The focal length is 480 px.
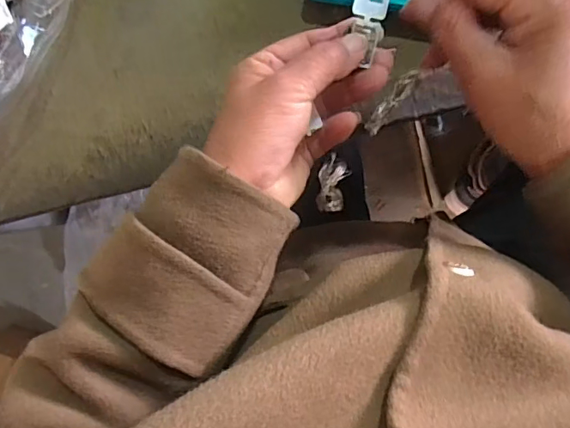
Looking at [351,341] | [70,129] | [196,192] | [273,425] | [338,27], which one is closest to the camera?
[273,425]

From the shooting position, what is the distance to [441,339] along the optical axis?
0.206 meters

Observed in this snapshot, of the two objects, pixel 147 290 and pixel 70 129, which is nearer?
pixel 147 290

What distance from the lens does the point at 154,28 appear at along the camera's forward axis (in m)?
0.345

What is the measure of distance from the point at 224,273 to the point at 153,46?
7.40 inches

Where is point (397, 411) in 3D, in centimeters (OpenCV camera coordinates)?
(4.5, 7.9, 18.7)

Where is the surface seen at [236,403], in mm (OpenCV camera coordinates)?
(-18, 68, 168)

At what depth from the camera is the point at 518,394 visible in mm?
210

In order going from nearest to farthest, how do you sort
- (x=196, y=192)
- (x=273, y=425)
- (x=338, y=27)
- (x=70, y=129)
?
1. (x=273, y=425)
2. (x=196, y=192)
3. (x=338, y=27)
4. (x=70, y=129)

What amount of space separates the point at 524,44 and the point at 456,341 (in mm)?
144

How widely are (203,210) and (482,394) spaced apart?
15.6 centimetres

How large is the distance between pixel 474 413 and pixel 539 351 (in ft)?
0.135

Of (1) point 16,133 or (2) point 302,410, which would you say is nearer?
(2) point 302,410

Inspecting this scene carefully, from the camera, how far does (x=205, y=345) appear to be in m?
0.254

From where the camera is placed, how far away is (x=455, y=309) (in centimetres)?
21.0

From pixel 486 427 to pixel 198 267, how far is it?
150 mm

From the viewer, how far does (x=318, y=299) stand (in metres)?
0.254

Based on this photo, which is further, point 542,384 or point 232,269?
point 232,269

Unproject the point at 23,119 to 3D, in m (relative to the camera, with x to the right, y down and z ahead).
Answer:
(-0.192, -0.068, 0.352)

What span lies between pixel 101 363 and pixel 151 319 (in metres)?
0.036

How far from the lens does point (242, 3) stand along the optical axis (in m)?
0.342

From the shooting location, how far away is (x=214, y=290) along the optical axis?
24.9 cm

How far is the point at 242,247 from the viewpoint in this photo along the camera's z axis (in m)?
0.251
